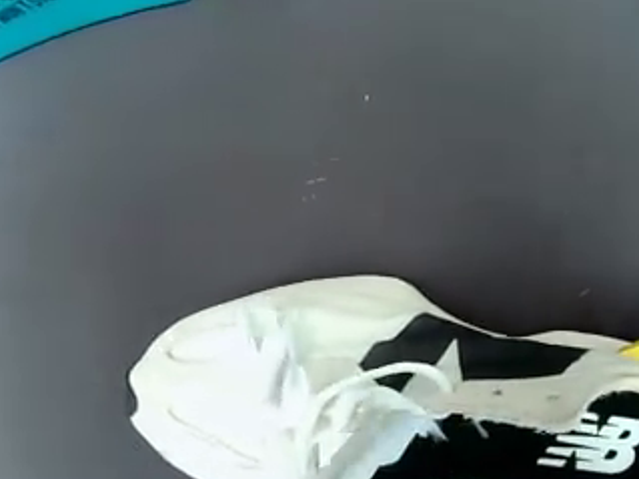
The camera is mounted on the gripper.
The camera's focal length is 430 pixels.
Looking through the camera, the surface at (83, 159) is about 257 millimeters away.
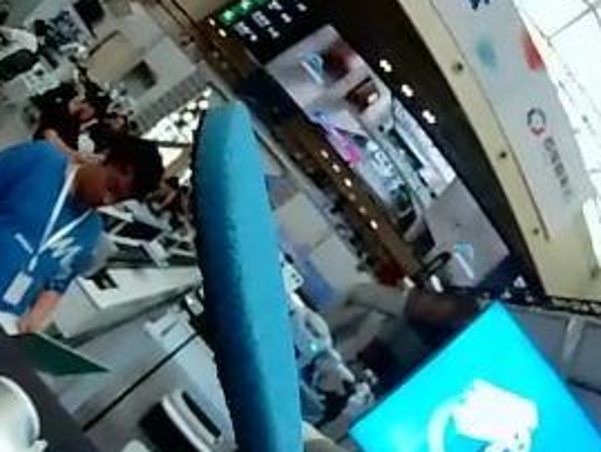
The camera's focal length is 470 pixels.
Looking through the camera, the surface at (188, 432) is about 2726 millimeters away.
